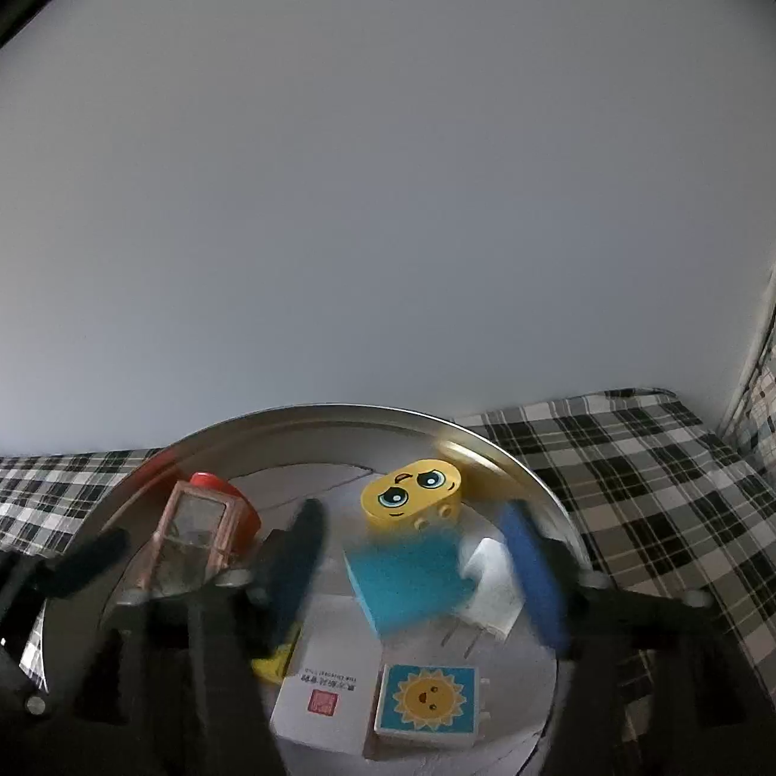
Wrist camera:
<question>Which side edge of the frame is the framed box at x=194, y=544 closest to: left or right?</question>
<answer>left</answer>
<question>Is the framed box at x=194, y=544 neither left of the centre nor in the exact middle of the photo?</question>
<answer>no</answer>
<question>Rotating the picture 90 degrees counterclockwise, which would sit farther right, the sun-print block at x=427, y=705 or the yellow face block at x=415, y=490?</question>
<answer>the sun-print block</answer>
